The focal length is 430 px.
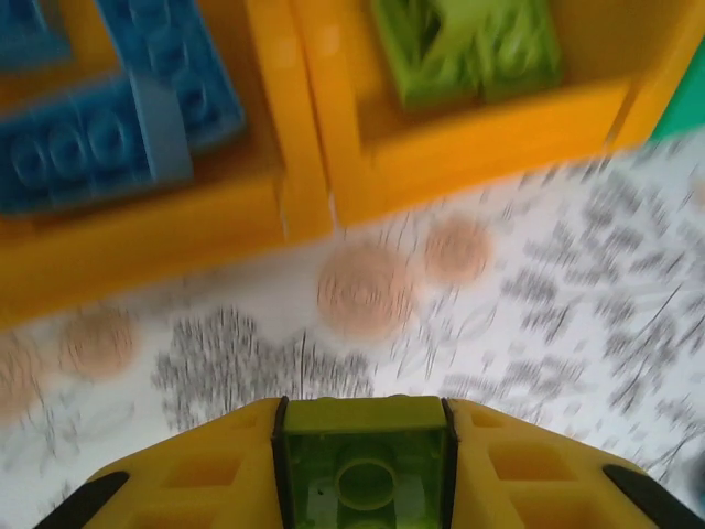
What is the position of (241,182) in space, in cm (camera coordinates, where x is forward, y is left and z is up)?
(12.8, 3.4, 2.5)

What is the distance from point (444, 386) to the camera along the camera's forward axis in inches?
7.05

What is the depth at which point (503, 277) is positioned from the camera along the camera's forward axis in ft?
0.600

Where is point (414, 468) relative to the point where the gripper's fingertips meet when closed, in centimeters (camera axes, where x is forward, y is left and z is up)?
(-1.7, -0.9, -0.2)

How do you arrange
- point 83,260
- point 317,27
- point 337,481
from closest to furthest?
point 337,481 < point 317,27 < point 83,260

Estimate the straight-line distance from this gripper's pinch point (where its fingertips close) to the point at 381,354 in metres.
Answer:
0.083

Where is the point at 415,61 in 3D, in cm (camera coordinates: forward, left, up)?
(16.8, -2.3, 8.0)

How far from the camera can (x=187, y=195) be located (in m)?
0.128

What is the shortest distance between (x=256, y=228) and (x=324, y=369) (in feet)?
0.224

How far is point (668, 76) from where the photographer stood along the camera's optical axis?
0.136m

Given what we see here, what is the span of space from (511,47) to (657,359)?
0.150 meters

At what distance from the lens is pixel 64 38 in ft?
0.504

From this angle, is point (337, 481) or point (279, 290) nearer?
point (337, 481)

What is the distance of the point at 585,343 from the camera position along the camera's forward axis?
0.186m

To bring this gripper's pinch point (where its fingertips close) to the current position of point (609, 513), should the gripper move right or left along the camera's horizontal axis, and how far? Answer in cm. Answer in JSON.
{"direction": "right", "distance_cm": 3.0}

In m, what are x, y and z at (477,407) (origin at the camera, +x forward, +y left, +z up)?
(0.086, -0.024, -0.029)

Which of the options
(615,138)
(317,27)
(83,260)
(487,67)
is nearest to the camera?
(317,27)

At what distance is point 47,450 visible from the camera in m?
0.162

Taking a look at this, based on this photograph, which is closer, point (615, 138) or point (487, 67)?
point (615, 138)

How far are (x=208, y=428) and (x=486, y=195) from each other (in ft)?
0.479

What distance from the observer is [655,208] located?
0.628ft

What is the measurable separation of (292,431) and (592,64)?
6.52 inches

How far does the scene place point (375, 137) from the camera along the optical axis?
0.572 feet

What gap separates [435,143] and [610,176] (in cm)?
10.4

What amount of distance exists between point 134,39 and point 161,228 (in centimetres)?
7.1

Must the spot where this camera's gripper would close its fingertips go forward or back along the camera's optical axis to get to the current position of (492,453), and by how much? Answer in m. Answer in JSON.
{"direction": "back", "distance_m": 0.025}

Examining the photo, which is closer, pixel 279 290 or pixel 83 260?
pixel 83 260
